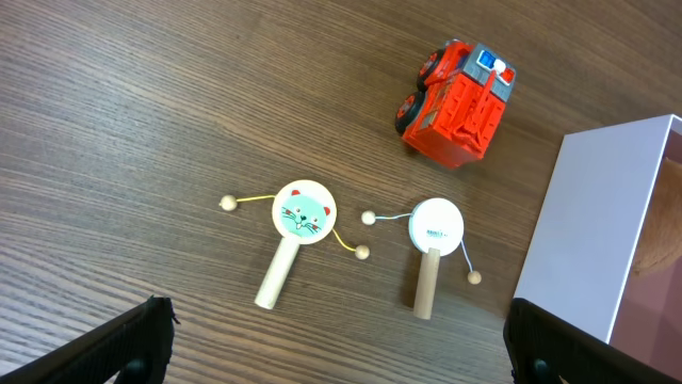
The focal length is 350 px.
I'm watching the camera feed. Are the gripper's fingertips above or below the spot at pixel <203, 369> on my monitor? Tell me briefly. The gripper's fingertips appear above the spot at pixel <203, 369> in the photo.
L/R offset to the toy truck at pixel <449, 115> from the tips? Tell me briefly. 7.4 cm to the right.
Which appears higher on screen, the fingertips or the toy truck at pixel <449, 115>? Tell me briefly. In the photo, the toy truck at pixel <449, 115> appears higher than the fingertips.
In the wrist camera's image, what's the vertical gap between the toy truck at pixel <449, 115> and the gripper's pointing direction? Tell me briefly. 1.6 cm up in the tool frame.
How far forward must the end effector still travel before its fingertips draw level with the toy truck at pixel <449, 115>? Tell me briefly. 16.4 cm ahead.
